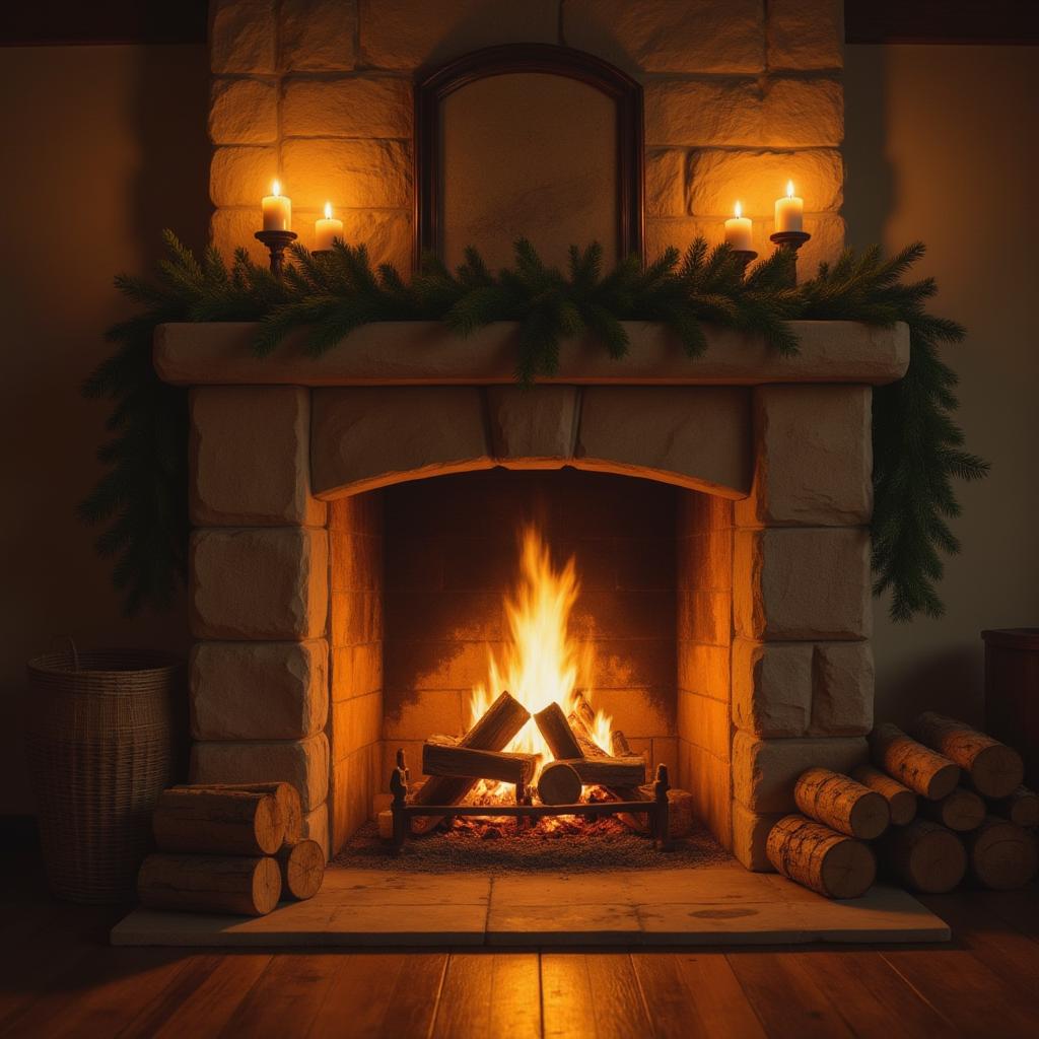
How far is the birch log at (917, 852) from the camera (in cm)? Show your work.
Opposite edges: (878, 856), (966, 856)
Real size ~ 20.8 cm
Size in pixels = 966 - 878 = 88 px
Focal length ~ 1180 px
Depth = focal length * real size / size in pixels = 1180 * 20.8 / 88 = 278.9 cm
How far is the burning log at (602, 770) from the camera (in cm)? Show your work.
Opposite edges: (559, 761), (645, 762)
Real size ~ 23.2 cm
Size in pixels = sqrt((645 - 559)**2 + (762 - 761)**2) = 86 px
Depth = focal length * real size / size in pixels = 1180 * 23.2 / 86 = 318.3 cm
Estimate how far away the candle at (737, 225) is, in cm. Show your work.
Opposite edges: (737, 201), (739, 254)
Real size ~ 13.6 cm
Size in pixels = sqrt((739 - 737)**2 + (254 - 201)**2) = 53 px
Depth = focal length * real size / size in pixels = 1180 * 13.6 / 53 = 302.8 cm
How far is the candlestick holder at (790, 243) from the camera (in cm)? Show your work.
Opposite edges: (769, 239), (810, 237)
Real size ~ 10.5 cm
Size in pixels = sqrt((810 - 769)**2 + (239 - 237)**2) = 41 px
Depth = focal length * real size / size in pixels = 1180 * 10.5 / 41 = 302.2 cm
